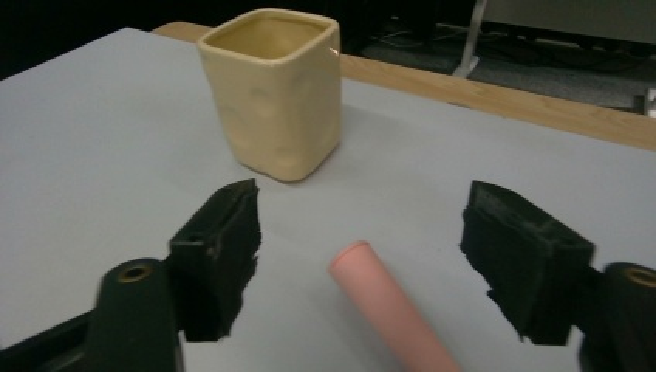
If I'm looking through this camera, how far away is the wooden strip @ [495, 96]? Tell me briefly.
About 39.7 cm from the camera.
what depth is the cream square cup @ [273, 93] at
Answer in a sentence.
I'd estimate 21.8 cm.
Camera distance of the pink cylinder @ [392, 309]? Tell me briefly.
Approximately 17.6 cm.
How far back from the lens is the grey table @ [93, 132]? Answer in a sentence.
The grey table @ [93, 132] sits about 35.5 cm away.
If you measured from the camera, how much farther would the point at [28, 34] be than the point at [310, 25]? Tell me briefly.
Around 31.7 cm, I think.
